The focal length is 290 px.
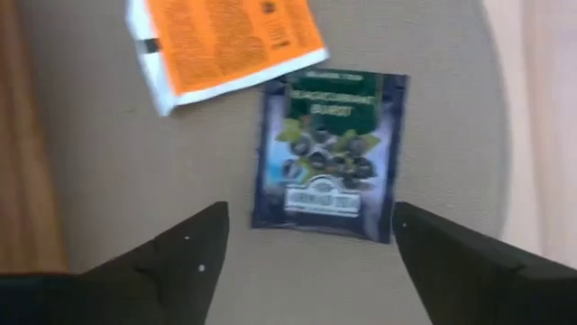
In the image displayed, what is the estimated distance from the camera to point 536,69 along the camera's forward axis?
129 millimetres

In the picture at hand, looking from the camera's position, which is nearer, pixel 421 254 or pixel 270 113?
pixel 421 254

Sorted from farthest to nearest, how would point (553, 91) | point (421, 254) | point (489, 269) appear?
point (553, 91)
point (421, 254)
point (489, 269)

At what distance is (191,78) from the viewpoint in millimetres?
134

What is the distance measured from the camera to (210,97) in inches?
5.30

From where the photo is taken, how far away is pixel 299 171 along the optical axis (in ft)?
0.437

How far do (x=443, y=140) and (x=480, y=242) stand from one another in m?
0.070

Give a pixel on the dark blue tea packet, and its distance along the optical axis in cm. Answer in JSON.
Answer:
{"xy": [329, 157], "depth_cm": 13.2}

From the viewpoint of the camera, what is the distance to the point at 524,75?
0.130 m

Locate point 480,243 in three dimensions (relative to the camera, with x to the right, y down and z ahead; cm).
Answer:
(4.8, 2.0, 7.2)

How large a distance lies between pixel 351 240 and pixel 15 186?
162 mm

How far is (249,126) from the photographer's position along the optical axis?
0.457ft

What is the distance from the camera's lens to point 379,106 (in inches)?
5.19

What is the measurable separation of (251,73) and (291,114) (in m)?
0.026

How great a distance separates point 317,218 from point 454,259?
6.6 centimetres

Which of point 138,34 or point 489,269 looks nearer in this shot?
point 489,269

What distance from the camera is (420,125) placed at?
133mm

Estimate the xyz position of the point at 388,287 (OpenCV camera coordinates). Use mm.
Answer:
(48, 57, 135)
